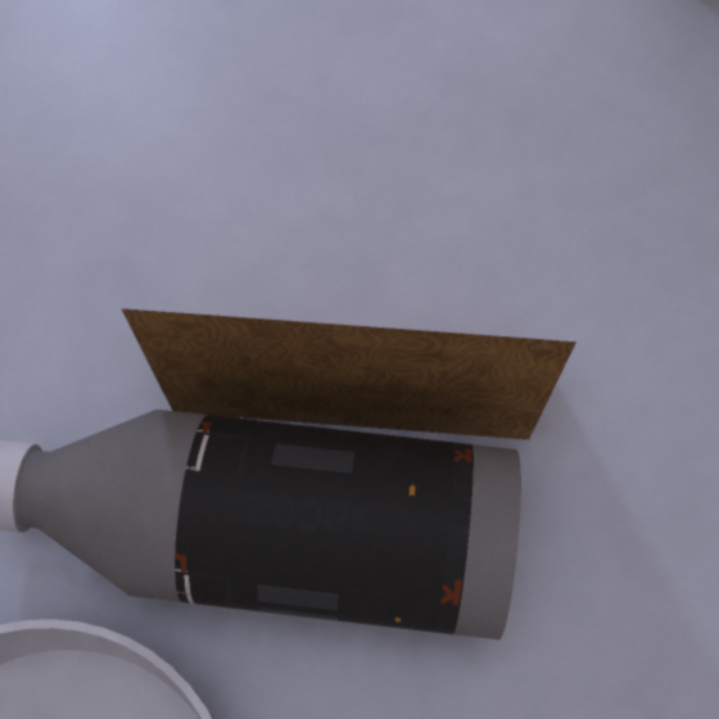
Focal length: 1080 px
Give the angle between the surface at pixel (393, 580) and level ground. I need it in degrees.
42 degrees
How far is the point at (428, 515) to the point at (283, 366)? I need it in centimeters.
7 cm
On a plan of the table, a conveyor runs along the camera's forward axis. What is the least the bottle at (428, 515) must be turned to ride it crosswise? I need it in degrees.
7 degrees
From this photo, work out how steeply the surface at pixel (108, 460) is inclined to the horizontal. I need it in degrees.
31 degrees
